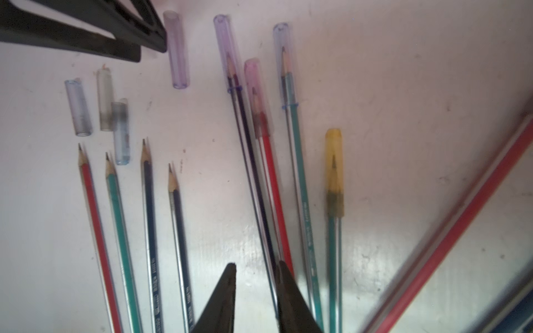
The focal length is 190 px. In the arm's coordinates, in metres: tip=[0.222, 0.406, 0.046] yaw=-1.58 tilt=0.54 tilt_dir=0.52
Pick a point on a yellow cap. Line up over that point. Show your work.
Yellow cap: pixel (334, 135)
Going straight down, the gripper lands at: (272, 246)
Gap right in the image ≈ 0.038 m
Gap up in the image ≈ 0.068 m
Image right, in the arm's axes = (cos(yaw), sin(yaw)) = (cos(-1.58), sin(-1.58)) = (-0.009, -1.000)
Image up, in the arm's axes = (-sin(yaw), cos(yaw)) = (1.000, -0.009)
Move = gap right * image right + gap up * image up = 0.038 * (-0.009, -1.000) + 0.068 * (1.000, -0.009) = (0.068, -0.039) m
Target = tip + move = (0.222, 0.406) + (0.068, -0.039) = (0.290, 0.367) m
Distance to move = sqrt(0.068^2 + (-0.039)^2) = 0.078 m
Lined up before moving (within 0.02 m)? 0.078 >= 0.02, so no
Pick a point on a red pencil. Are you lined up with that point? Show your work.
Red pencil: pixel (420, 271)
Going straight down, the gripper lands at: (272, 246)
Gap right in the image ≈ 0.084 m
Gap up in the image ≈ -0.002 m
Image right, in the arm's axes = (cos(yaw), sin(yaw)) = (cos(-1.58), sin(-1.58)) = (-0.009, -1.000)
Image up, in the arm's axes = (-sin(yaw), cos(yaw)) = (1.000, -0.009)
Move = gap right * image right + gap up * image up = 0.084 * (-0.009, -1.000) + (-0.002) * (1.000, -0.009) = (-0.003, -0.084) m
Target = tip + move = (0.222, 0.406) + (-0.003, -0.084) = (0.219, 0.322) m
Distance to move = sqrt((-0.003)^2 + (-0.084)^2) = 0.084 m
Lined up (within 0.02 m)? 0.084 >= 0.02, so no
